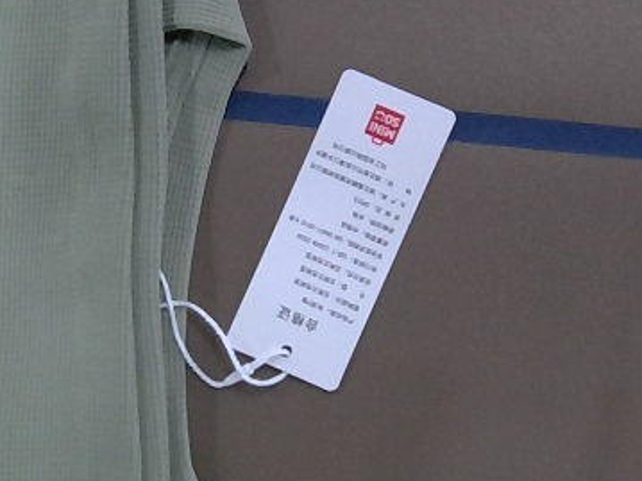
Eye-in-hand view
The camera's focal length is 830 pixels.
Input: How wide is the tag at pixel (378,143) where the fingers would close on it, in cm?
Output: Approx. 4.0 centimetres
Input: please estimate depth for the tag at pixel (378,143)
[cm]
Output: Approx. 27.0 centimetres
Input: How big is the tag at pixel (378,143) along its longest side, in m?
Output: Approx. 0.098 metres
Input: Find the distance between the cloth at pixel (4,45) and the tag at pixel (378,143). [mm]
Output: Approx. 129 millimetres
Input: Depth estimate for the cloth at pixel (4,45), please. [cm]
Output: Approx. 27.6 centimetres
